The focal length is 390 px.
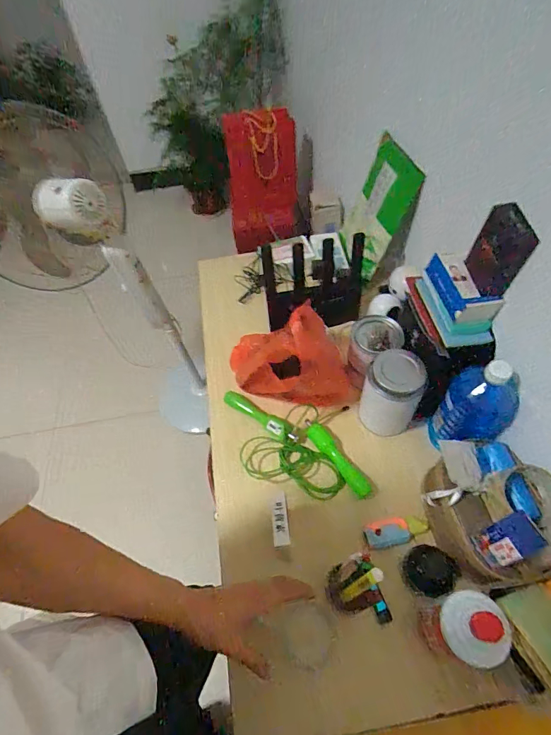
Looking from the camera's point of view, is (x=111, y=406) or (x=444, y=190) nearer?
(x=444, y=190)

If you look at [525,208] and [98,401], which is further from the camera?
[98,401]

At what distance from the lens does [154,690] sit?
1.315ft

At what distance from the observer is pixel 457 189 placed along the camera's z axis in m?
0.791

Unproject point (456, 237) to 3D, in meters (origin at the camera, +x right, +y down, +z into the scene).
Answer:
(0.383, -0.274, 0.832)

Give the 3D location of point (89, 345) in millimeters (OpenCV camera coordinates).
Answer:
(-623, -72, 1317)

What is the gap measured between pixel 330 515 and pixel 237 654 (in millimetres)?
346

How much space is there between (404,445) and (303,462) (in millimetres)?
206

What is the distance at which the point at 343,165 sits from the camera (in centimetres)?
126.0

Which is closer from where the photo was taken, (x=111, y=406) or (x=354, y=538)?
(x=354, y=538)

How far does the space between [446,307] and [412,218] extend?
326 mm

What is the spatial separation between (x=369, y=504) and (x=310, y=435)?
0.622ft

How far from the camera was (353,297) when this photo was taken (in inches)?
38.35

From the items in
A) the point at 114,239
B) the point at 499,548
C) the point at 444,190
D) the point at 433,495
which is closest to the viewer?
the point at 499,548

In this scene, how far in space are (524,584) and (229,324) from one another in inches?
32.76

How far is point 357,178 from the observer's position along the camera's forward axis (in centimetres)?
131.4

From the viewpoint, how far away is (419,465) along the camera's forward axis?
756mm

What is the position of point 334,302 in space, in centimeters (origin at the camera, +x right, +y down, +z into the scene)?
(14.8, -16.2, 98.5)

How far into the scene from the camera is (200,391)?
168.6cm

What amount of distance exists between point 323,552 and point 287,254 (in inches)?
26.81

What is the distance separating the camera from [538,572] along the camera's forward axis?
529 millimetres

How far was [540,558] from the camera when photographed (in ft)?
1.713

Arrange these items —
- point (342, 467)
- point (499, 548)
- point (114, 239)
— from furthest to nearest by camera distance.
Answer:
point (114, 239) > point (342, 467) > point (499, 548)
